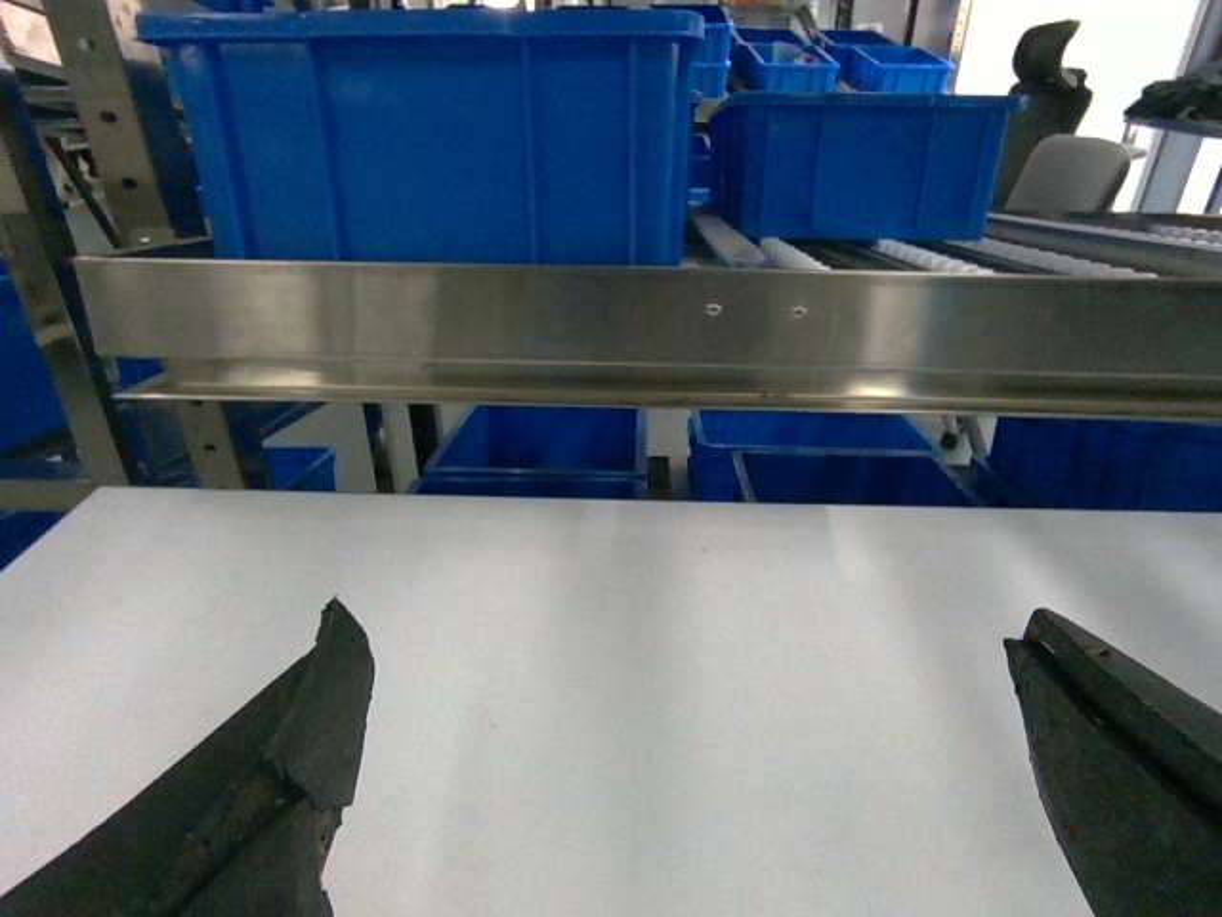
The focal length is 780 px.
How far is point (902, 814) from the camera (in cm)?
37.3
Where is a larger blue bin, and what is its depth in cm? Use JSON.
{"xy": [421, 134], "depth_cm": 49.8}
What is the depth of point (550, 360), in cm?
54.0
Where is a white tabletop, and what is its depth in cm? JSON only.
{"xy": [669, 631], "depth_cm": 48.0}
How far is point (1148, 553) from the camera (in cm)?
56.1
